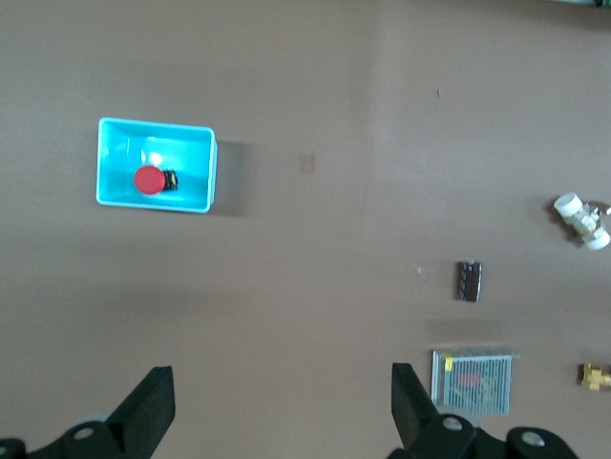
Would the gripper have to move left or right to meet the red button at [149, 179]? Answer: left
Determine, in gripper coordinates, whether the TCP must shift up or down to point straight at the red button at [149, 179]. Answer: Up.
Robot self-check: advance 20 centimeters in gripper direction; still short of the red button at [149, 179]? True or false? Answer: True.
